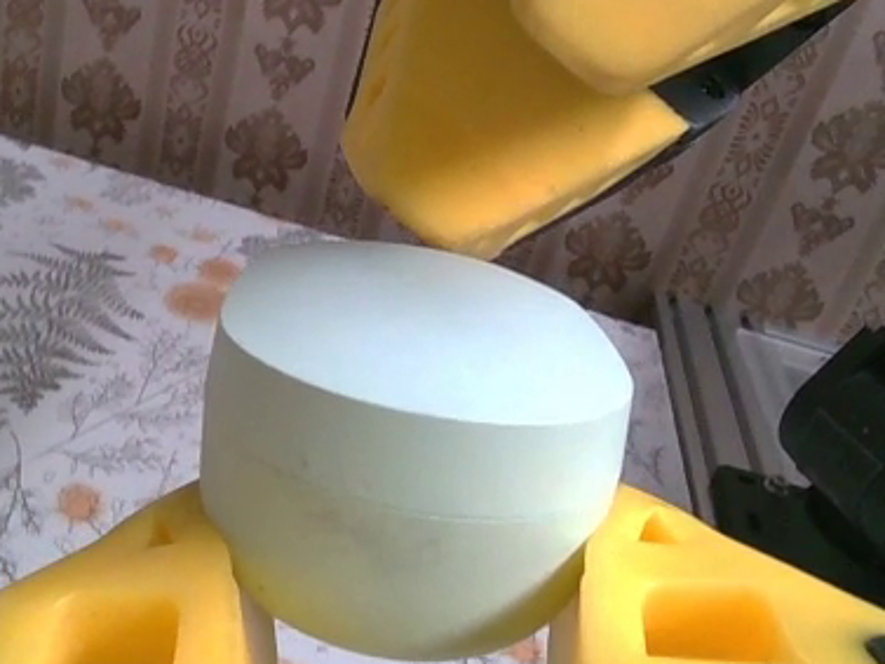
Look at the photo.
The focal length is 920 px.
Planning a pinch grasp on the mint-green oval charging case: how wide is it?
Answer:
around 1.4 inches
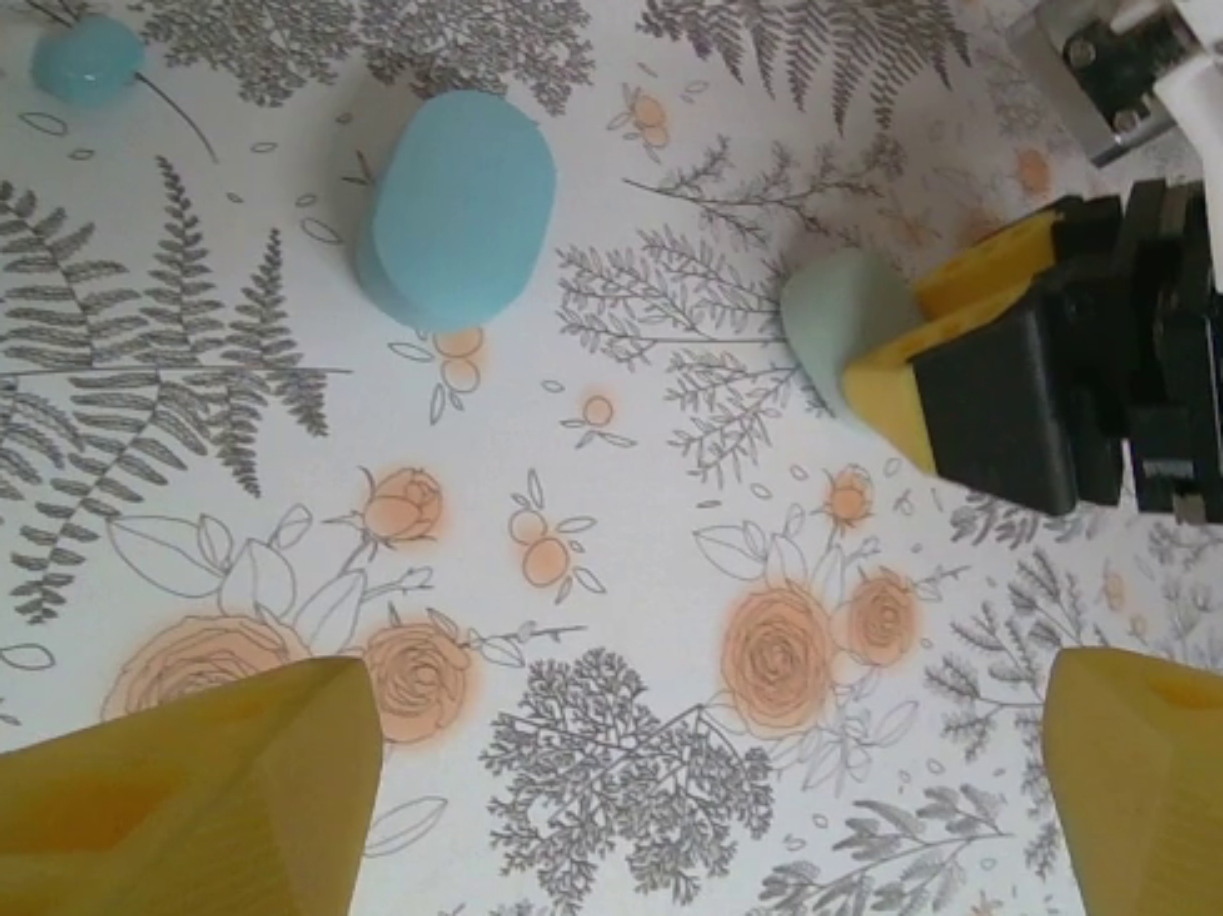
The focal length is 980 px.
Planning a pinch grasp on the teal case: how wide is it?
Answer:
around 1.6 inches
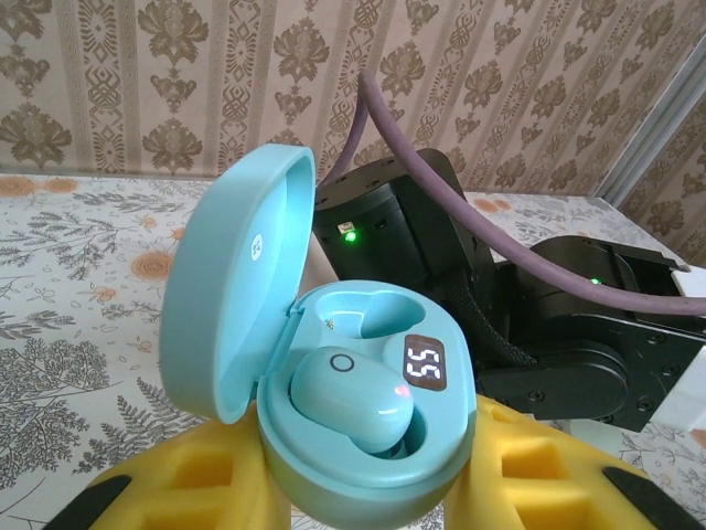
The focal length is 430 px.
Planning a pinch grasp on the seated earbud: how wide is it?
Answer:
around 0.5 inches
